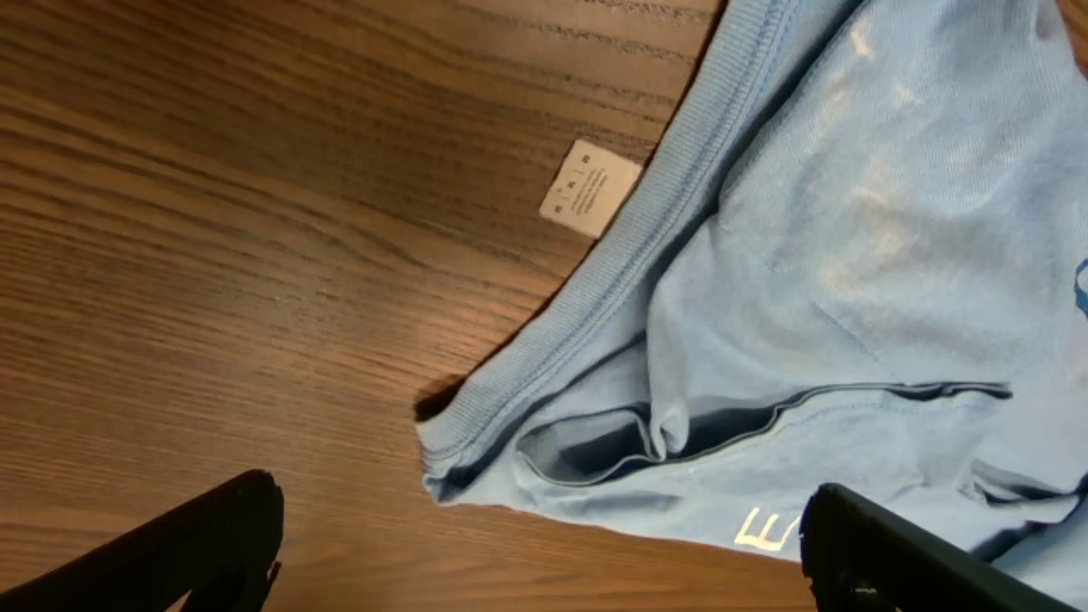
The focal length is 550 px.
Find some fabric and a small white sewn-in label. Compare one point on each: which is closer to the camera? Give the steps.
Fabric: at (810, 330), depth ≈ 19.8 cm
Small white sewn-in label: at (599, 175), depth ≈ 16.7 cm
Depths: 16.7 < 19.8
Closer: small white sewn-in label
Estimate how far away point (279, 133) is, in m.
0.148
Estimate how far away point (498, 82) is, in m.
0.149
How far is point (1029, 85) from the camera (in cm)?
16.3
